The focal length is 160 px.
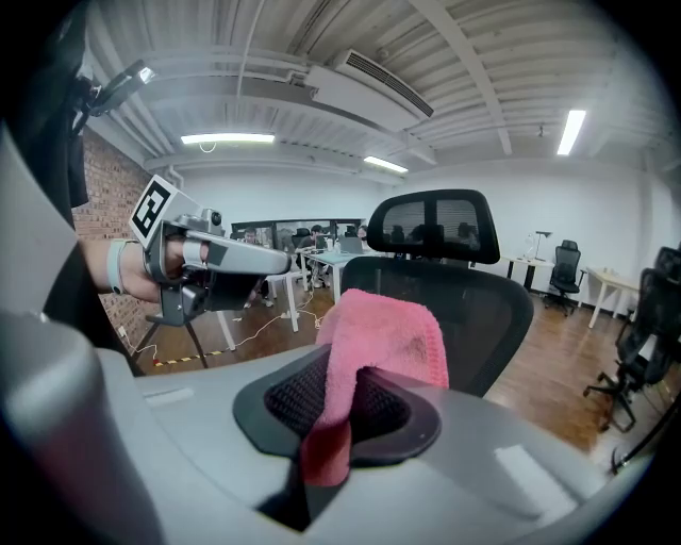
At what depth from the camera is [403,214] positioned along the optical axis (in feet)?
1.26

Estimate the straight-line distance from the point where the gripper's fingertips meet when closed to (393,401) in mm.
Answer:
58

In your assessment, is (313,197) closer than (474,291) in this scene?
No

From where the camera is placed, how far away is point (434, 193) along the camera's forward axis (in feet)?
1.04

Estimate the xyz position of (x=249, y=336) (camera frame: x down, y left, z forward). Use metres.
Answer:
(0.772, 1.026, 1.547)

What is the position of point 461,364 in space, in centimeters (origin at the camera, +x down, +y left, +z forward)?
(20.1, -24.6, 25.4)

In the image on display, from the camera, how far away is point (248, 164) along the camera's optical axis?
2299 millimetres

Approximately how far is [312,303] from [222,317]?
50.42 inches

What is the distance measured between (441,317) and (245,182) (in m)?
3.68

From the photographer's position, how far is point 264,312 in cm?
208.6

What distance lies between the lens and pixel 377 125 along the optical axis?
1.97 m

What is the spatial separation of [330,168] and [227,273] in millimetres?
3583

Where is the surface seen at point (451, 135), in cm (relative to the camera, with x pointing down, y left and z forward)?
(-251.0, -208.9, 215.5)

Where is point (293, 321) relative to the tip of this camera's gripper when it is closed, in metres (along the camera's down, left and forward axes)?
(0.539, 0.521, 1.531)

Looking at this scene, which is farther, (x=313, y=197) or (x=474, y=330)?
(x=313, y=197)

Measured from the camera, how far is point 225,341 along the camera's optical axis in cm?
143.1

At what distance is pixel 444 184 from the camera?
9.981 ft

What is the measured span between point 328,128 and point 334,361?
3348 mm

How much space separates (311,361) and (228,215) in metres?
3.58

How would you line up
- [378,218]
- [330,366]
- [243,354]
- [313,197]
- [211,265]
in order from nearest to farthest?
1. [330,366]
2. [211,265]
3. [378,218]
4. [243,354]
5. [313,197]

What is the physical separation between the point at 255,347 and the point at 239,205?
2.70 meters

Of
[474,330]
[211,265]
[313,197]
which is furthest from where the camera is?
[313,197]

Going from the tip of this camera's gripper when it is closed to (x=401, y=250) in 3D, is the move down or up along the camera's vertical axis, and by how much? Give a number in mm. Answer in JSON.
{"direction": "up", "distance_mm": 99}

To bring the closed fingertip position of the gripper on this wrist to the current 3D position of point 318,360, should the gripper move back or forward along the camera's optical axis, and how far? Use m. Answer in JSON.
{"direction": "back", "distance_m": 0.023}

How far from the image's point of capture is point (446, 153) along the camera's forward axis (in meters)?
2.78

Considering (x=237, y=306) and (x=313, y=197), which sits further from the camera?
(x=313, y=197)

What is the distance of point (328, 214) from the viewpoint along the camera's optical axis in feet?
12.41
